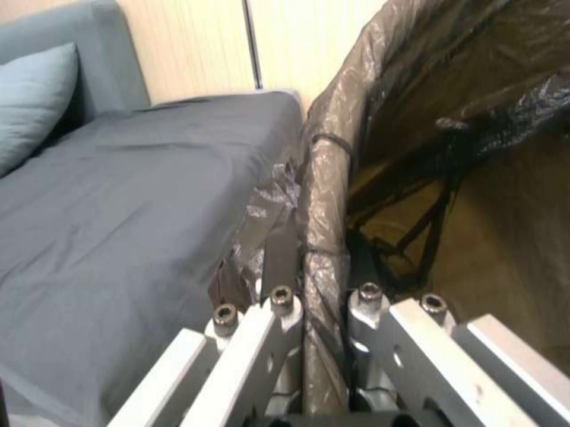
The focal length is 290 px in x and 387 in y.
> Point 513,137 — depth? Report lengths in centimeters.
17.3
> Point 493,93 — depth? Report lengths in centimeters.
17.0
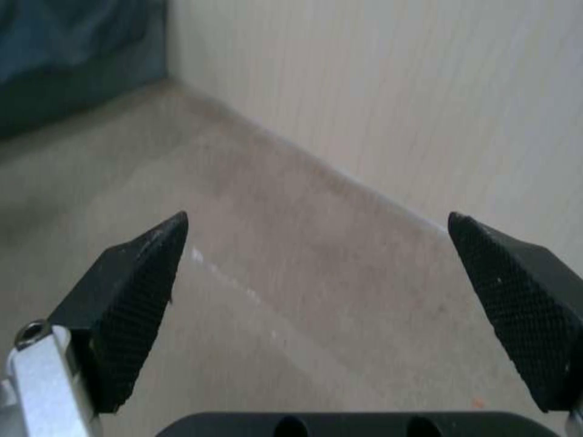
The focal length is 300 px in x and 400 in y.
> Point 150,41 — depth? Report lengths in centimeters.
88.8
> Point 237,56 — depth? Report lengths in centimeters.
83.6
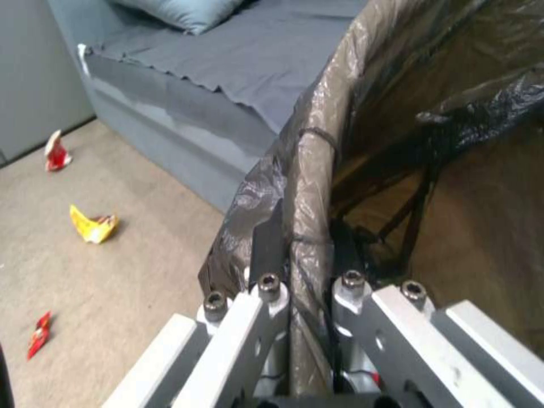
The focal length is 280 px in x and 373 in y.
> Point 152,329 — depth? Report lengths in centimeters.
58.7
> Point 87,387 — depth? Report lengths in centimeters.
52.7
